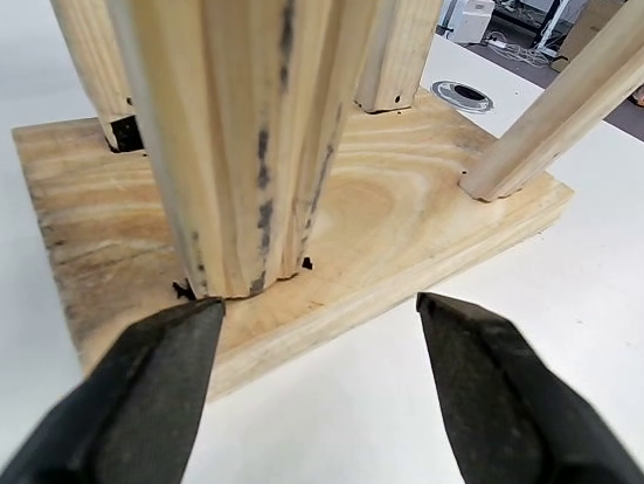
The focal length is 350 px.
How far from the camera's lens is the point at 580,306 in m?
0.175

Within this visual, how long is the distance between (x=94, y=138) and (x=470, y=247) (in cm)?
18.5

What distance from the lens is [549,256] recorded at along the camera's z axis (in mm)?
198

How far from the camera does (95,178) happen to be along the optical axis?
0.151 metres

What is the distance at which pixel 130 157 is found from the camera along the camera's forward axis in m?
0.169

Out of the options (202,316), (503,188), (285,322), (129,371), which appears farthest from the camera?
(503,188)

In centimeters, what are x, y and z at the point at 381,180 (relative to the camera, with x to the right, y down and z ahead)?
(3.1, -3.2, 18.5)

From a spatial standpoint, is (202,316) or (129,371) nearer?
(129,371)

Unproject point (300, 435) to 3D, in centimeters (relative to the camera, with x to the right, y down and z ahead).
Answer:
(-0.7, 6.4, 11.5)

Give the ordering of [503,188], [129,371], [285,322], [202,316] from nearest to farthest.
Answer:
[129,371]
[202,316]
[285,322]
[503,188]

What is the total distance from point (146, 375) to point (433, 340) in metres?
0.066

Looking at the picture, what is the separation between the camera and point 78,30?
0.141 m

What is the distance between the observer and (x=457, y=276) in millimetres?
179

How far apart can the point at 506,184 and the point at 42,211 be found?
201 millimetres

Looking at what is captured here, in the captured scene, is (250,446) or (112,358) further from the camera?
(250,446)

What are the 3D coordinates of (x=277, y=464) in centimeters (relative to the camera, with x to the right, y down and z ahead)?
(-1.4, 7.0, 10.8)

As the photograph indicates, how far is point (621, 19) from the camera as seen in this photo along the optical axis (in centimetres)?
13.1

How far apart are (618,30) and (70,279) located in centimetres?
21.2

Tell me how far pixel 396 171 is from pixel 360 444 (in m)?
0.134

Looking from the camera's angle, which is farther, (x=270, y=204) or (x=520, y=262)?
(x=520, y=262)

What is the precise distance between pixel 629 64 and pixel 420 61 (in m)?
0.120

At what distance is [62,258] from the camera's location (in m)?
0.122

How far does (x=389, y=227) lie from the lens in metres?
0.161
